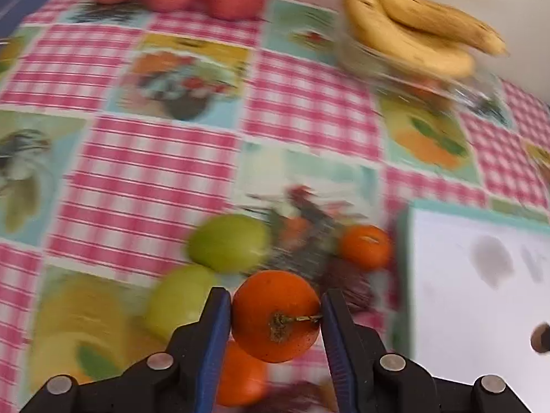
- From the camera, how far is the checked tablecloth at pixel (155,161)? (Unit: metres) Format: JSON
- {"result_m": 0.241}
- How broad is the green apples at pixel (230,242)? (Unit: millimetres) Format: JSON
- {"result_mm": 47}
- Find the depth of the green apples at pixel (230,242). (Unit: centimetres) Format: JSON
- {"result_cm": 19.3}
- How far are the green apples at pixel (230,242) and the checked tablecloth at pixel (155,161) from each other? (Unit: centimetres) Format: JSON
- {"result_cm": 9.6}
